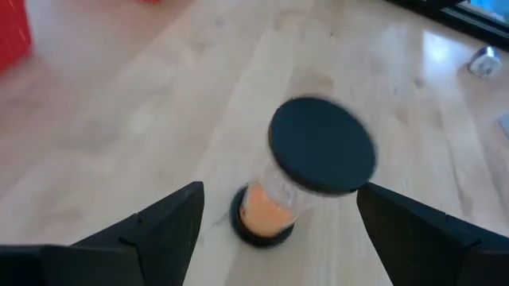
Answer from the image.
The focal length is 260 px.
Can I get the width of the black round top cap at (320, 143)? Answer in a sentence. My estimate is 1.7 inches.
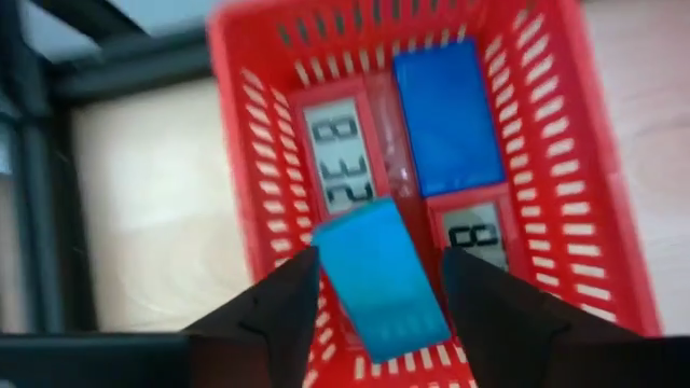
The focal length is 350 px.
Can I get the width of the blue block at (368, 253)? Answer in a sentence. My estimate is 1.2 inches.
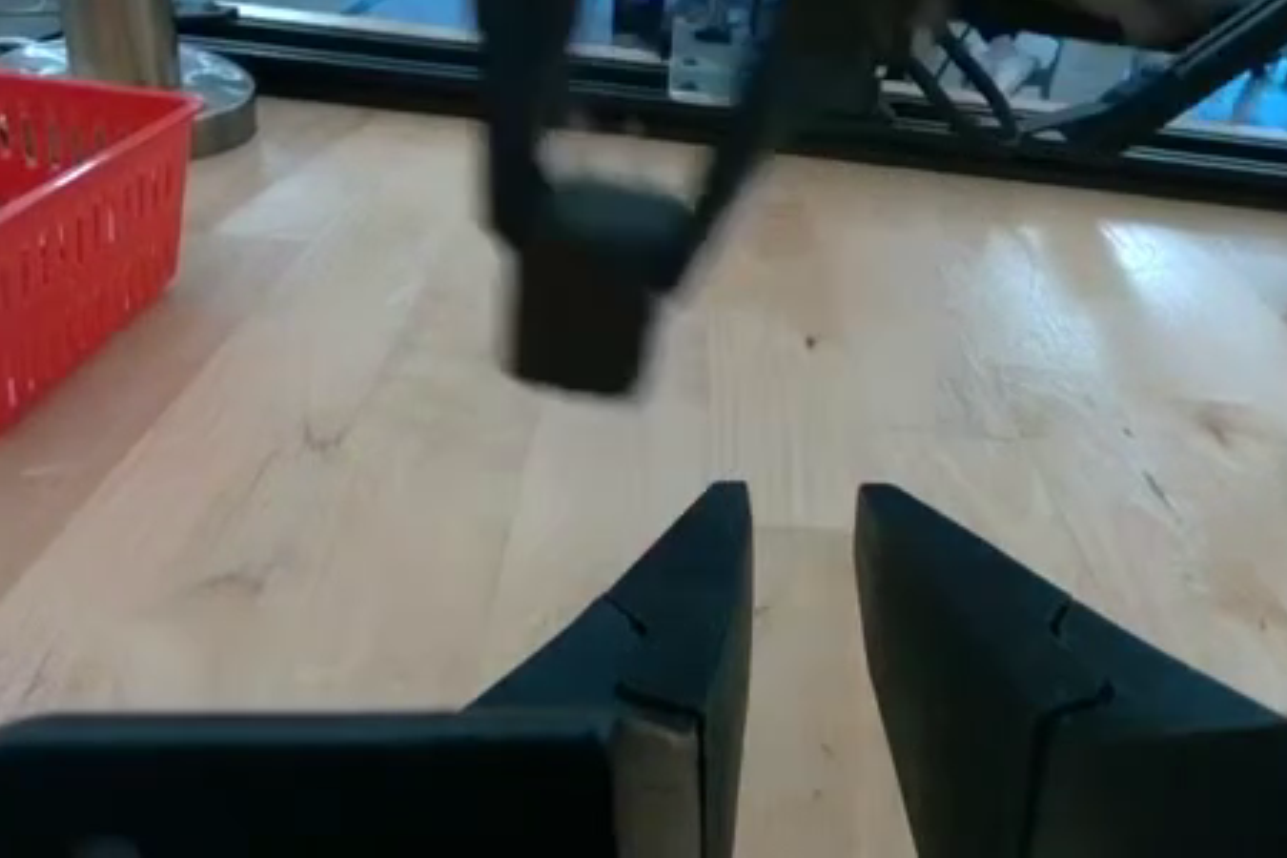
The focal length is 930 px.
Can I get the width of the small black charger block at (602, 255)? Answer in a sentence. My estimate is 1.1 inches.
